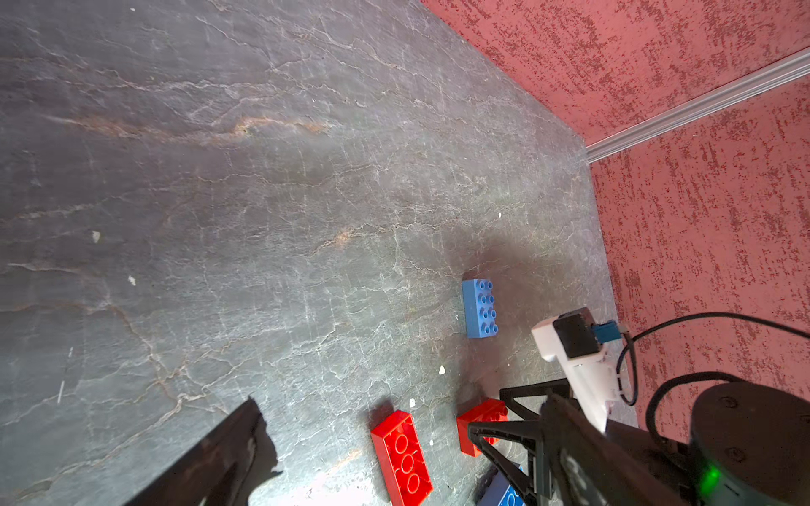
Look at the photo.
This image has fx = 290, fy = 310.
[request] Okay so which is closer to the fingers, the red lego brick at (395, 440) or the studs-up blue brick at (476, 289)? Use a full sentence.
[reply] Between the studs-up blue brick at (476, 289) and the red lego brick at (395, 440), the end-of-arm tool is nearest to the red lego brick.
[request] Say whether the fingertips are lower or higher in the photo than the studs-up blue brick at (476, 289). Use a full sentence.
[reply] The fingertips are lower in the photo.
